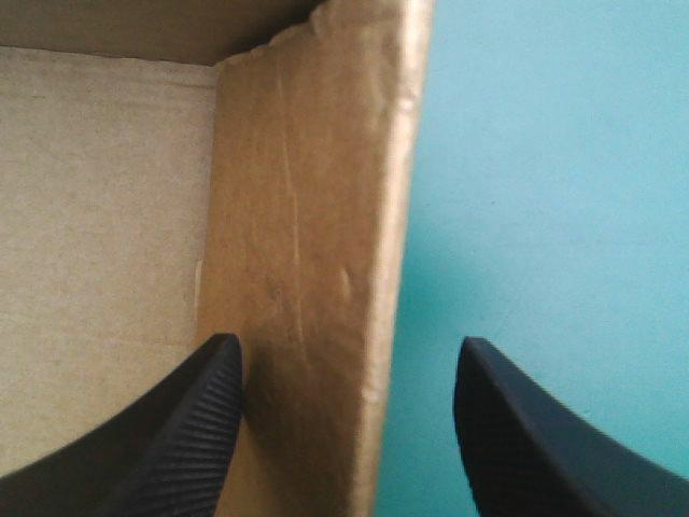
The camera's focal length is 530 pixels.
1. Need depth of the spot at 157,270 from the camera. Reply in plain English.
It's roughly 7.1 in from the lens.
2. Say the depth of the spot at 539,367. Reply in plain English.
7.2 in from the camera.
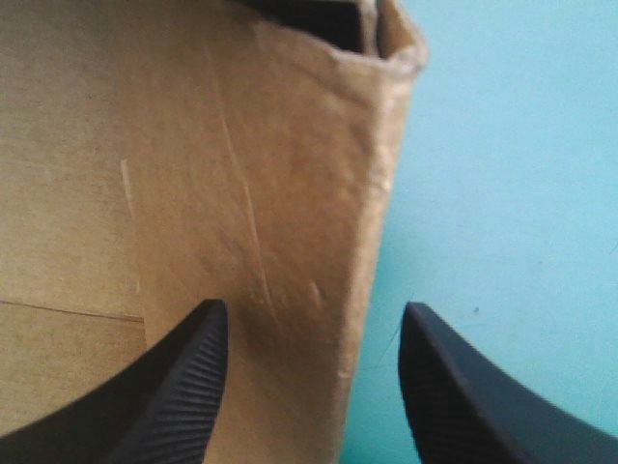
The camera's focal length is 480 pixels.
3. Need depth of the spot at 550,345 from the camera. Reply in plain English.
It's roughly 9.4 in from the lens.
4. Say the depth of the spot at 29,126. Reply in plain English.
9.7 in from the camera.
